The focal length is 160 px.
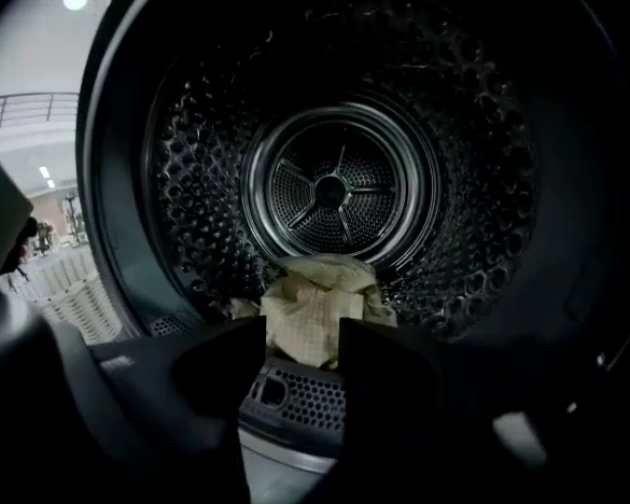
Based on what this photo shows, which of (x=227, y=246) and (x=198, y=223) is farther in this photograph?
(x=227, y=246)

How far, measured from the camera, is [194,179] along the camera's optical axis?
29.8 centimetres

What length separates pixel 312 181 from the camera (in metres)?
0.464

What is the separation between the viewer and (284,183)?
0.479 metres

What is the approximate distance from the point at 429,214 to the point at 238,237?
0.547 meters

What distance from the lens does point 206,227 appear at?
0.356 m

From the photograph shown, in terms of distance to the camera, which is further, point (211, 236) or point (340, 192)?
point (340, 192)

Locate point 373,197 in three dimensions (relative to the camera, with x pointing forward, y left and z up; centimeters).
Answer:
(44.5, -17.0, 15.5)

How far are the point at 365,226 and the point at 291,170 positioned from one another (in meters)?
0.285

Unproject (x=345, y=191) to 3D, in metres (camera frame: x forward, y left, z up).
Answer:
(0.457, -0.091, 0.178)

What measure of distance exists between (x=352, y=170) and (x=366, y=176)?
0.043 meters

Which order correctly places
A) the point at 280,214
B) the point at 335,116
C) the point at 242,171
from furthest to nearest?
the point at 280,214 > the point at 242,171 > the point at 335,116

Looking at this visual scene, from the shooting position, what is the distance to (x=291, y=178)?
470 millimetres

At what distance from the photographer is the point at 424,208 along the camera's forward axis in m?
0.384

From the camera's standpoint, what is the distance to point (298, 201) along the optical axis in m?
0.497

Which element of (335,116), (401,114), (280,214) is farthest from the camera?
(280,214)

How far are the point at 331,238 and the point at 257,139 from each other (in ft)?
1.256

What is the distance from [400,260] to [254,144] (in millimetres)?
544

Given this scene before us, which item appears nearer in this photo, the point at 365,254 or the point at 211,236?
the point at 211,236

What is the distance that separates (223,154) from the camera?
13.78 inches

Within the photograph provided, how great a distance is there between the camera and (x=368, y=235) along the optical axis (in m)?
0.487

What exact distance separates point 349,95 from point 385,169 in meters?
0.219

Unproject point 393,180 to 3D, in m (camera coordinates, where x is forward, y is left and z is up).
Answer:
(0.412, -0.224, 0.197)
